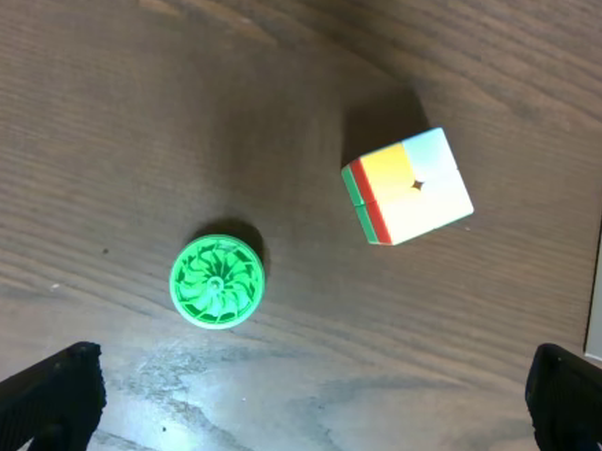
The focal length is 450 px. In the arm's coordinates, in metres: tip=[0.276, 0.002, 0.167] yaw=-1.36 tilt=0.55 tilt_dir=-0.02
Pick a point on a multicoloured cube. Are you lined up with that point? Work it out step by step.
Multicoloured cube: pixel (405, 184)
Going straight down, the gripper lands at: (265, 288)
Gap right in the image ≈ 0.069 m
Gap up in the image ≈ 0.059 m
Image right, in the arm's axes = (cos(yaw), sin(yaw)) = (cos(-1.36), sin(-1.36)) = (0.209, -0.978)
Image up, in the arm's axes = (-sin(yaw), cos(yaw)) = (0.978, 0.209)
Move = gap right × image right + gap up × image up = 0.069 × (0.209, -0.978) + 0.059 × (0.978, 0.209) = (0.072, -0.055) m
Goal = tip + move = (0.276, 0.002) + (0.072, -0.055) = (0.348, -0.053) m
Length of the move = √(0.072² + (-0.055)²) = 0.091 m
Lined up (within 0.02 m)? 0.091 ≥ 0.02, so no
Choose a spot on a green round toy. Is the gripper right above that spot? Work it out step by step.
Green round toy: pixel (215, 278)
Going straight down, the gripper lands at: (265, 288)
Gap right in the image ≈ -0.028 m
Gap up in the image ≈ 0.008 m
Image right, in the arm's axes = (cos(yaw), sin(yaw)) = (cos(-1.36), sin(-1.36)) = (0.209, -0.978)
Image up, in the arm's axes = (-sin(yaw), cos(yaw)) = (0.978, 0.209)
Move = gap right × image right + gap up × image up = -0.028 × (0.209, -0.978) + 0.008 × (0.978, 0.209) = (0.002, 0.029) m
Goal = tip + move = (0.276, 0.002) + (0.002, 0.029) = (0.278, 0.031) m
Length of the move = √(0.002² + 0.029²) = 0.029 m
Lined up (within 0.02 m)? 0.029 ≥ 0.02, so no
